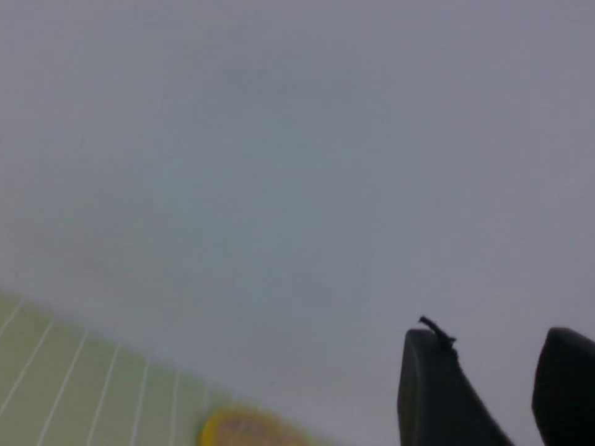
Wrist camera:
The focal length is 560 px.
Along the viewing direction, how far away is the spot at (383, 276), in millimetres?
736 mm.
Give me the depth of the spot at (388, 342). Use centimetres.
77.6 cm.
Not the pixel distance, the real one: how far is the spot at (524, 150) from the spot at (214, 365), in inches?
19.5 in.
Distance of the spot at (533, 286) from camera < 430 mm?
No.
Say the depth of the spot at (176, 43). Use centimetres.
62.2 cm.
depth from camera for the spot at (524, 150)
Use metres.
0.682 m.
